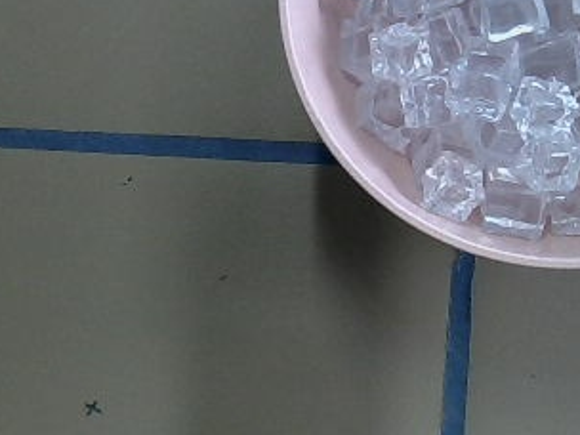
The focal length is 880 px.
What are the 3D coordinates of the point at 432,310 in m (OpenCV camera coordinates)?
(0.065, 0.042, 0.398)

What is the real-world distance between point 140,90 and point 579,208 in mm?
214

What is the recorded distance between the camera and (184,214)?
42.2 centimetres

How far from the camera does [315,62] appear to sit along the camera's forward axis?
13.39 inches

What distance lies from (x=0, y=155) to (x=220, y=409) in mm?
163

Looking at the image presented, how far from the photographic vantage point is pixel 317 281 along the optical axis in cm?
40.9

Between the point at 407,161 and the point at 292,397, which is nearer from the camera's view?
the point at 407,161

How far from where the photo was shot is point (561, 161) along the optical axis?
33.6 cm

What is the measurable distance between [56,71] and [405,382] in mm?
224

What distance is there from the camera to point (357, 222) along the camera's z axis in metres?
0.41

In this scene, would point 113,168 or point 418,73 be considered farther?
point 113,168

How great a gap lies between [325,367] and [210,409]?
5.7 cm

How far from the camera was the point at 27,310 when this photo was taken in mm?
432

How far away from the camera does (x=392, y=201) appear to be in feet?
1.04

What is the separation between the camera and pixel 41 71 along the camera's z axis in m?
0.44

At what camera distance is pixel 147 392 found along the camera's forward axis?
41.8 cm

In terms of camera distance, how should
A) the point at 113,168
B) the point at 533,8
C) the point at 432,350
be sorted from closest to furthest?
the point at 533,8
the point at 432,350
the point at 113,168

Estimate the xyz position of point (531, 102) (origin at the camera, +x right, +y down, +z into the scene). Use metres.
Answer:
(0.094, -0.045, 0.337)

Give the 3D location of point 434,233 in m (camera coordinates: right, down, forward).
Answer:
(0.052, 0.006, 0.317)

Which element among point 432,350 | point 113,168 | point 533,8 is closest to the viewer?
point 533,8

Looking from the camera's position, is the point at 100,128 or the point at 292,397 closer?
the point at 292,397

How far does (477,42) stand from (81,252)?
8.33 inches
